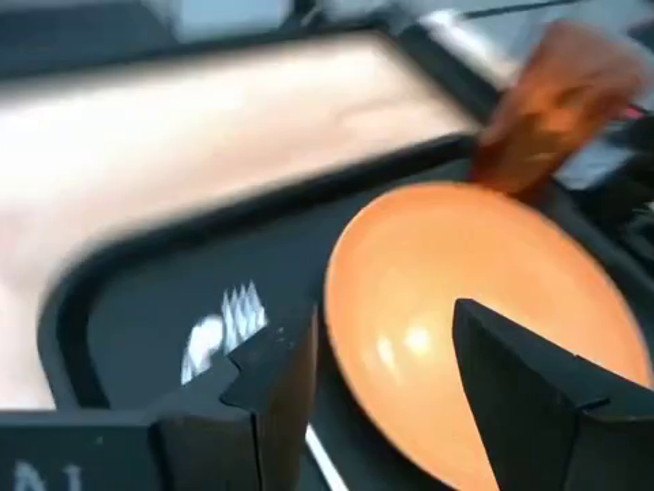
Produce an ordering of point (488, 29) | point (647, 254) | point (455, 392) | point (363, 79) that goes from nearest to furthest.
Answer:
point (455, 392) < point (647, 254) < point (363, 79) < point (488, 29)

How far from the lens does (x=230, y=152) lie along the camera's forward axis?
15.28 inches

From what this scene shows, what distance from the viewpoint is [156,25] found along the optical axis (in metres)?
0.444

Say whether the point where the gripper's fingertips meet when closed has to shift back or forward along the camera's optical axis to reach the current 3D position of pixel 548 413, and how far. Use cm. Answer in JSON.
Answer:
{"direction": "back", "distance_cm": 4.5}

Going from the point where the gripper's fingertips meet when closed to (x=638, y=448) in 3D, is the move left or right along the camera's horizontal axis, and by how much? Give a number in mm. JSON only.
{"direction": "right", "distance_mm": 19}

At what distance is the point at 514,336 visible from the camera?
82 millimetres

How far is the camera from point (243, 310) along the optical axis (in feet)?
0.996

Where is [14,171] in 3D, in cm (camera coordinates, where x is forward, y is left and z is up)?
(32.8, 22.6, 5.4)

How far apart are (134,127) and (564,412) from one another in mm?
394

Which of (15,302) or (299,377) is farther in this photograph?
(15,302)

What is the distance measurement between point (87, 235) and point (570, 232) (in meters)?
0.409

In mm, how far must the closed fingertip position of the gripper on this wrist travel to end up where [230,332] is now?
203

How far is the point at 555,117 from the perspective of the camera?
32.9 centimetres

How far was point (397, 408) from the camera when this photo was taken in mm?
269

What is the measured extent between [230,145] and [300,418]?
339mm

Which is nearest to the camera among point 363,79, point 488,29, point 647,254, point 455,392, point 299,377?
point 299,377

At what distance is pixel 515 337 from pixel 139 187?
12.76 inches

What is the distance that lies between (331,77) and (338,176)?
0.569 feet

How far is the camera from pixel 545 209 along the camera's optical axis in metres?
0.417

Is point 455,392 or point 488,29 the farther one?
point 488,29

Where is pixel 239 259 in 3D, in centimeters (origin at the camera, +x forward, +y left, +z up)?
(32.6, 6.4, -1.1)

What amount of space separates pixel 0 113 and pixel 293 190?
23.7 cm

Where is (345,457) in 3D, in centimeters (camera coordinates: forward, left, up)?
(26.3, -1.1, -12.8)

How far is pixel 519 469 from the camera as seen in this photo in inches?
2.90

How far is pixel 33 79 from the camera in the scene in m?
0.382

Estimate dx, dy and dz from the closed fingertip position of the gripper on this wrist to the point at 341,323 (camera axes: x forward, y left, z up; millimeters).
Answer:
(171, 6, -30)

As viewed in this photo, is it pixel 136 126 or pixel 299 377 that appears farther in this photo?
pixel 136 126
